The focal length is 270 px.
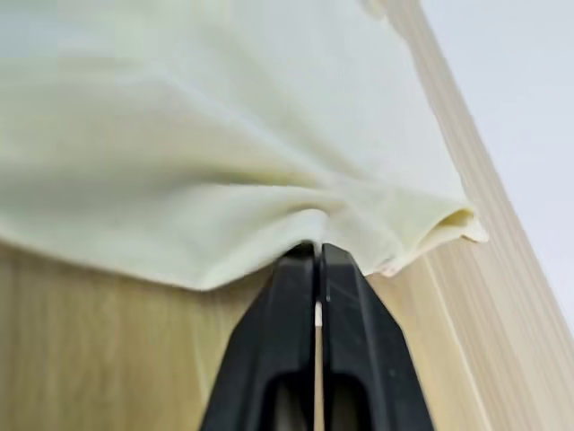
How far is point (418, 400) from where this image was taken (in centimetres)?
5.3

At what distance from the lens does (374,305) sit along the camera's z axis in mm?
64

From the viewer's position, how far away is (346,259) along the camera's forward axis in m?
0.076
